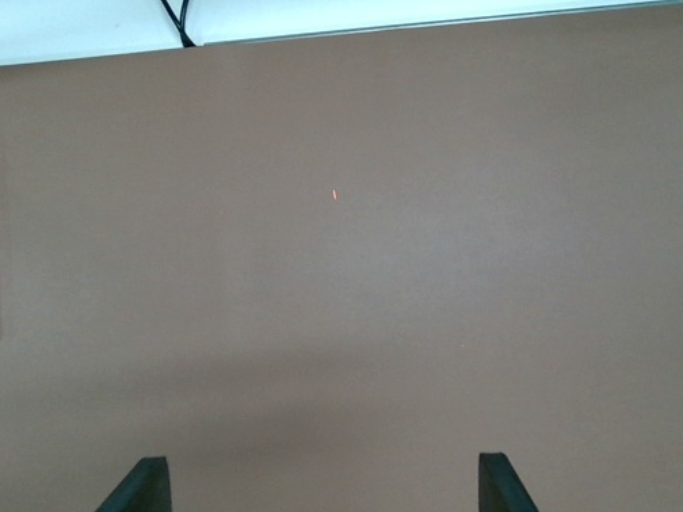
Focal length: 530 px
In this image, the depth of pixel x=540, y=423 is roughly 58.5 cm.
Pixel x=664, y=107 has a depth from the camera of 60.8 cm.
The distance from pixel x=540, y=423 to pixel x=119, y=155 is 57.8 cm.
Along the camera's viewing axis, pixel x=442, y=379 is 59.3 cm out.
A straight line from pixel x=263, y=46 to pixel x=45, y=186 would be 30.4 cm long.
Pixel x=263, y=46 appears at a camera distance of 63.0 cm.
